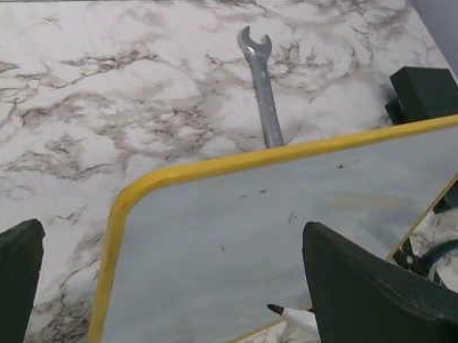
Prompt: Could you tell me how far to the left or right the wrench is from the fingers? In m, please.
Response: right by 0.082

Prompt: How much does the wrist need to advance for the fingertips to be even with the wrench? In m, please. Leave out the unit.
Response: 0.373

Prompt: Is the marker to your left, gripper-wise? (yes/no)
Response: no

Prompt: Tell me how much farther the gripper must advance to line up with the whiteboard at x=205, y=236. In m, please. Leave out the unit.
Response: 0.036

